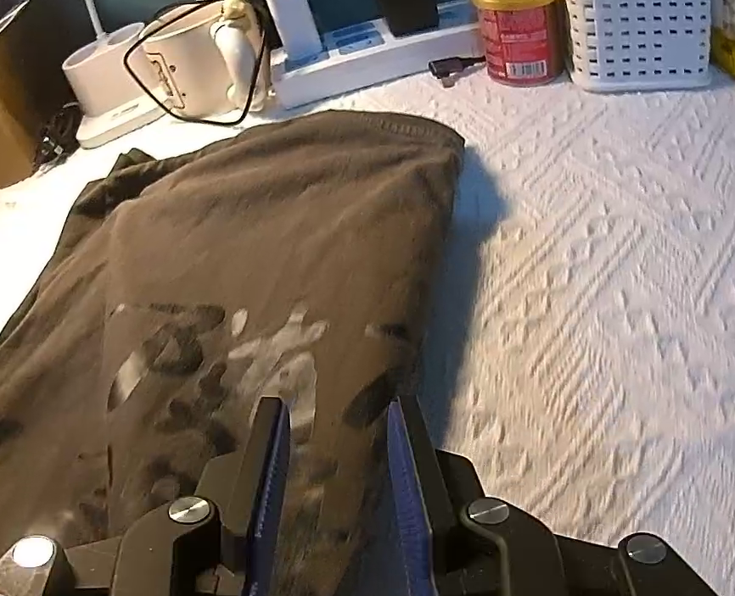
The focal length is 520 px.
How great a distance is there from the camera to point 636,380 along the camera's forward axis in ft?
0.55

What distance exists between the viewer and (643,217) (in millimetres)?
215

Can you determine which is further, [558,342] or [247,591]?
[558,342]

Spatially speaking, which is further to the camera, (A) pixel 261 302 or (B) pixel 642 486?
(A) pixel 261 302

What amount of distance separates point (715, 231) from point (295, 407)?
19.5 cm

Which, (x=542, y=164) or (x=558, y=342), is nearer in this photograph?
(x=558, y=342)

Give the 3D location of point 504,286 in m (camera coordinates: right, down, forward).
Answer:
(0.057, -0.005, 0.212)

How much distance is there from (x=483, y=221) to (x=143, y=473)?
18.0 cm

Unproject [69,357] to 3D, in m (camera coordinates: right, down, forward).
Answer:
(-0.138, 0.029, 0.214)

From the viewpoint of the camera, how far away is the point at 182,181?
28.1 centimetres

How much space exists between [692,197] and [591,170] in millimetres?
55

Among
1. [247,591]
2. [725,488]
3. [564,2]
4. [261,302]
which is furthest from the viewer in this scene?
[564,2]

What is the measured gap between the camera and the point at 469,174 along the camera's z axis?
0.870 ft

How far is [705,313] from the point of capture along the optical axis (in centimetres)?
17.6

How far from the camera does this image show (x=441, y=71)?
33.0 centimetres

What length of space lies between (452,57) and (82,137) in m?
0.33

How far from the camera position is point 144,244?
0.781ft

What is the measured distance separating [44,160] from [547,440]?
1.580ft

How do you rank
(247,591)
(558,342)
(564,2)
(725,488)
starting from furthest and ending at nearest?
1. (564,2)
2. (558,342)
3. (725,488)
4. (247,591)

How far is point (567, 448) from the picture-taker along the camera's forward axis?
0.16 m

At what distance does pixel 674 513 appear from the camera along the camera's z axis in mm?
135

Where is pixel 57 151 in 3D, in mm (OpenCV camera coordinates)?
(-276, -130, 396)

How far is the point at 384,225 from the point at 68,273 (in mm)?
166
